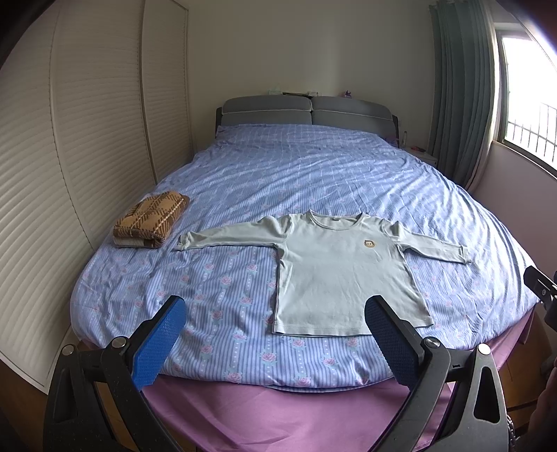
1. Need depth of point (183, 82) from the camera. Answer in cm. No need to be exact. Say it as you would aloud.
One hundred eighty-four centimetres.
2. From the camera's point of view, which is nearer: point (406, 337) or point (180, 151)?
Point (406, 337).
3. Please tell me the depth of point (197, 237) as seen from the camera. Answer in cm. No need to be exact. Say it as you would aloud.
Fifty-six centimetres.
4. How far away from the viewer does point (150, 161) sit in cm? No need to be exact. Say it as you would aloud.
One hundred fifty-five centimetres.
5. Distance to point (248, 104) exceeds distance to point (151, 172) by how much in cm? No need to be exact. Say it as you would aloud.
Thirty-two centimetres.
